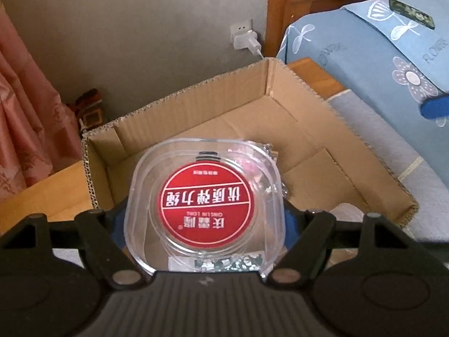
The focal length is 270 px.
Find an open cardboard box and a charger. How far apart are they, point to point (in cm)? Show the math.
Open cardboard box: at (286, 85), depth: about 32.7 cm
Charger: at (245, 38), depth: about 90.9 cm
Offset across the image: about 27.7 cm
Depth offset = 90.9 - 32.7 = 58.2 cm
Total distance = sqrt(offset across the image^2 + depth offset^2) = sqrt(27.7^2 + 58.2^2) = 64.5 cm
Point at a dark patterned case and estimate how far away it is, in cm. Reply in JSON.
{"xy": [410, 12], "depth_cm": 57.0}
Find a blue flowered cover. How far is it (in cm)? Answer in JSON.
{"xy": [401, 63], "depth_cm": 56.7}
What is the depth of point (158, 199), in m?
0.122
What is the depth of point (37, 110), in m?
0.551
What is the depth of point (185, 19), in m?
0.804
